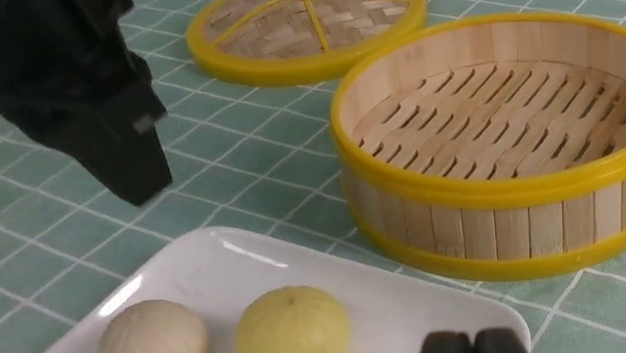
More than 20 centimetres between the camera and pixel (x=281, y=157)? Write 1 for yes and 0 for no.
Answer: 1
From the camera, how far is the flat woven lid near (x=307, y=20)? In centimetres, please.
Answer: 66.9 centimetres
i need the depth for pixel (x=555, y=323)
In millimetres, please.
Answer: 389 millimetres
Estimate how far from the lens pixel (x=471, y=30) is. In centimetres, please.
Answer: 53.8 centimetres
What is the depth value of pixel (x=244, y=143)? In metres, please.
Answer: 0.583 metres
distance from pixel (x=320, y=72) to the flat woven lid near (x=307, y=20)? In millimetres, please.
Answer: 62 millimetres
